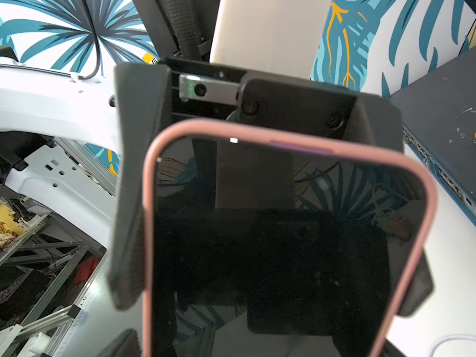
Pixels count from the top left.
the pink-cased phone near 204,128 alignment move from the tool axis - 10 mm left, 77 mm up
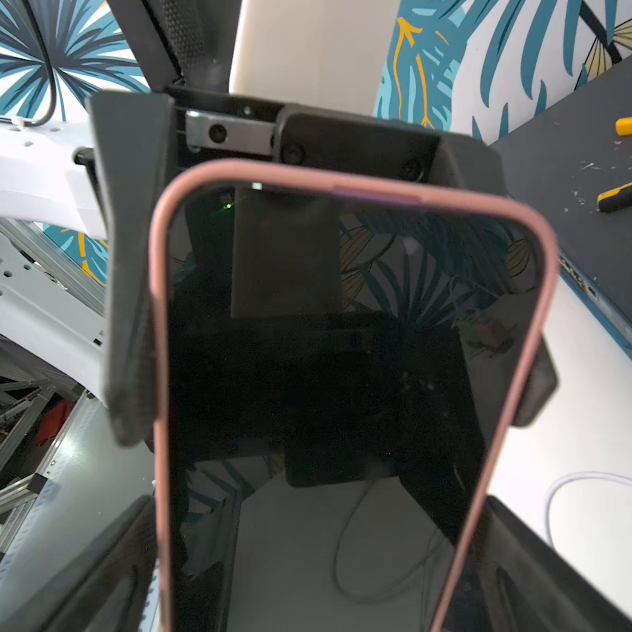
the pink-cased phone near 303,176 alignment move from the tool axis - 3 mm left, 80 mm up
